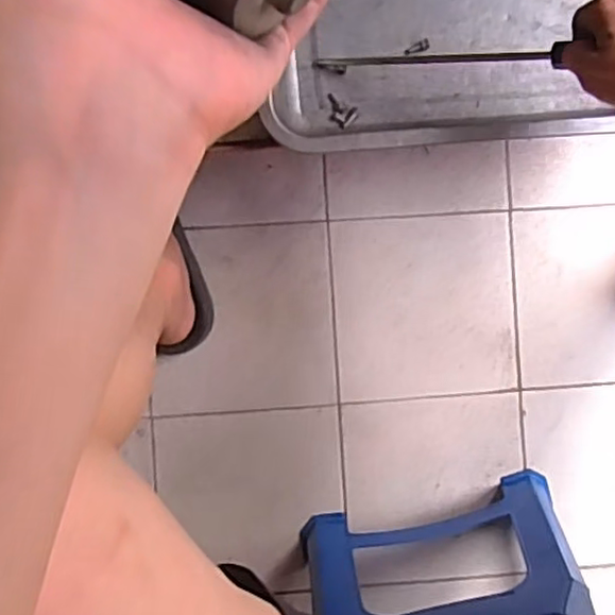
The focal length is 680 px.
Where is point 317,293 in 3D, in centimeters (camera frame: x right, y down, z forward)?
(1.3, -1.6, 74.8)

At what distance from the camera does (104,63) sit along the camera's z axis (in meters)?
0.17

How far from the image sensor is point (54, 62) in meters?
0.17

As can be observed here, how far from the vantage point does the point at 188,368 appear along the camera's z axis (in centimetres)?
75.6

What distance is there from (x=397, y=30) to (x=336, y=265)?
0.897 feet

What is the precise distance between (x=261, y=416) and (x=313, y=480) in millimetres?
89

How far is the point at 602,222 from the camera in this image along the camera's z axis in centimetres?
71.6

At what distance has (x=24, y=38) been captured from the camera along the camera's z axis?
0.537ft

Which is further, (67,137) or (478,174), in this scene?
(478,174)

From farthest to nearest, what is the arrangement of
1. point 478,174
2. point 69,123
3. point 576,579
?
point 478,174
point 576,579
point 69,123

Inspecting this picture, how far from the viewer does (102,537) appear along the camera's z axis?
0.26m

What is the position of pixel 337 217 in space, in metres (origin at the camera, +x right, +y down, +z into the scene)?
(0.034, -0.099, 0.742)

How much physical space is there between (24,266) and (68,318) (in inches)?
0.68

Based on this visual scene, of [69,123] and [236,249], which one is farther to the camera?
[236,249]

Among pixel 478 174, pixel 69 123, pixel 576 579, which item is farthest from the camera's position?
pixel 478 174

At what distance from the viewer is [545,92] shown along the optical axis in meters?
0.54

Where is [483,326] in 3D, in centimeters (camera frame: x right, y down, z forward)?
(19.6, 2.1, 73.5)

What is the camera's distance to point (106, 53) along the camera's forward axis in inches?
6.62

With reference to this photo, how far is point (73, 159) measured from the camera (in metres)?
0.17

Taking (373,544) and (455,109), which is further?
(373,544)

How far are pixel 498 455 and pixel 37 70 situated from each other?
26.46 inches

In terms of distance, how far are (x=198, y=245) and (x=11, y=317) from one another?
572mm

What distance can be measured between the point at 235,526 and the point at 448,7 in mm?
563
